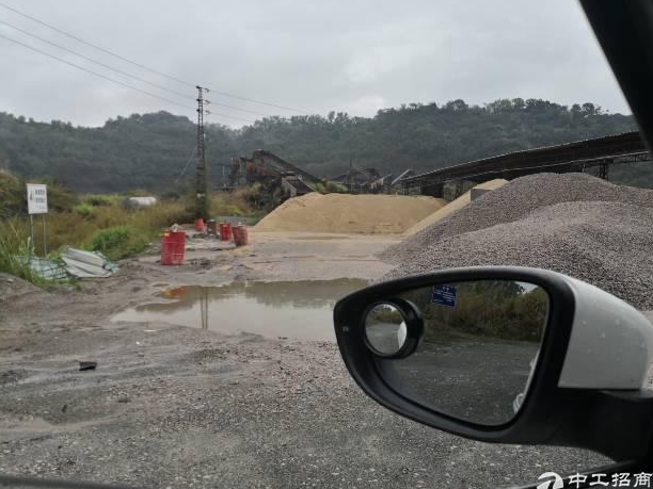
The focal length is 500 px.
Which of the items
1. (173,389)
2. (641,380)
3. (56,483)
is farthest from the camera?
(173,389)

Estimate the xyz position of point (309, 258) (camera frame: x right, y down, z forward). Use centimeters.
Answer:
(-54, 46, 1666)

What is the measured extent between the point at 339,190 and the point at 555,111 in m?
22.7

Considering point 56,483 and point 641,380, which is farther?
point 56,483

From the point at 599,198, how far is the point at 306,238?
1384 cm

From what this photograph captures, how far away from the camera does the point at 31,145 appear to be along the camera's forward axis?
7505 cm

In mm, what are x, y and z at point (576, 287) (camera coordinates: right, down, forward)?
(492, 84, 986)

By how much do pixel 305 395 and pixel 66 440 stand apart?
1.72 metres

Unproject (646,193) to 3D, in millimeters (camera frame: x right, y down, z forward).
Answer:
(9729, -1561, 15235)

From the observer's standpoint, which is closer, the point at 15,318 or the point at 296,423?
the point at 296,423

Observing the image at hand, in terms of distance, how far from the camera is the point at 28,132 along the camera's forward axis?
78.8 m

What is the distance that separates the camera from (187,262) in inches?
591

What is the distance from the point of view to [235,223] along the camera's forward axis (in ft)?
123

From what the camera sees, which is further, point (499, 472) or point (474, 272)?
point (499, 472)

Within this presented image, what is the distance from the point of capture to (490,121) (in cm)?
7537

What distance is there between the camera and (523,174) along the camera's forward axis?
33564 mm

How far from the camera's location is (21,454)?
3.05m

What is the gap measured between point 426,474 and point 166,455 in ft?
4.93

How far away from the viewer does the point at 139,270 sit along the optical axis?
12.9m

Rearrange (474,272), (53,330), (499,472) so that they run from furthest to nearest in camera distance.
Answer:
(53,330)
(499,472)
(474,272)

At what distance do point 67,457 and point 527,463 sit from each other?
265 centimetres

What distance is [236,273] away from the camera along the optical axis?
1332cm

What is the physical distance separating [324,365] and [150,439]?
7.02 ft
